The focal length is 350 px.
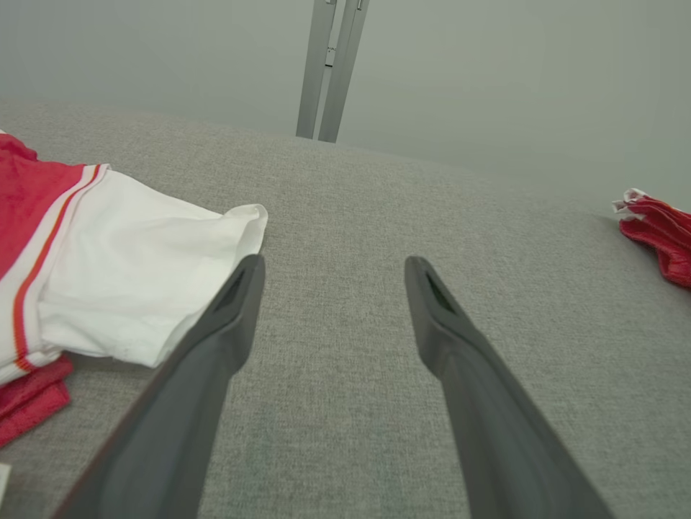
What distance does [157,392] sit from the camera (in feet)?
0.207

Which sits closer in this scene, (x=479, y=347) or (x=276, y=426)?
(x=479, y=347)

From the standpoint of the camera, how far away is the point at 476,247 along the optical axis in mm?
273

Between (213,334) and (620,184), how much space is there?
980mm

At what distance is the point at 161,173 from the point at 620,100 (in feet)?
2.670

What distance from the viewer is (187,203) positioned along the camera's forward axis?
22.5 cm

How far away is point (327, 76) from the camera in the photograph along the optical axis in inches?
23.70

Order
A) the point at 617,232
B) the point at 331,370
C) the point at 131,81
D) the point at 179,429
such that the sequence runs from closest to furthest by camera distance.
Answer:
the point at 179,429, the point at 331,370, the point at 617,232, the point at 131,81

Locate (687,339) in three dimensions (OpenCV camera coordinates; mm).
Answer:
(241, 56, 252)

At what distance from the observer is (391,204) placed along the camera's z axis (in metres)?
0.294

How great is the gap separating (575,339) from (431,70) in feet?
1.768

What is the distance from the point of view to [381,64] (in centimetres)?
59.4

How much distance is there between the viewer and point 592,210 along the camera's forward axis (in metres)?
0.400

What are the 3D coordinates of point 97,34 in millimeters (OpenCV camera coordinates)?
(-395, -359, 512)

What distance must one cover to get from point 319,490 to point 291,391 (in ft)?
0.132

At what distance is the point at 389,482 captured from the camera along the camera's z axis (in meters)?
0.144

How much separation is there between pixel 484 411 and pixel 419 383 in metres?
0.118

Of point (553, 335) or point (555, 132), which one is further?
point (555, 132)

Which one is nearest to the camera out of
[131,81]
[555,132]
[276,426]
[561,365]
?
[276,426]

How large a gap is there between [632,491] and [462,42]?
2.065 feet

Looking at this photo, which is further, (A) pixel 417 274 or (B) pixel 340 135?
(B) pixel 340 135

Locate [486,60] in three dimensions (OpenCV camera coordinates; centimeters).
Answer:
(24.2, -34.3, 60.2)

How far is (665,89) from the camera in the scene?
0.660 m
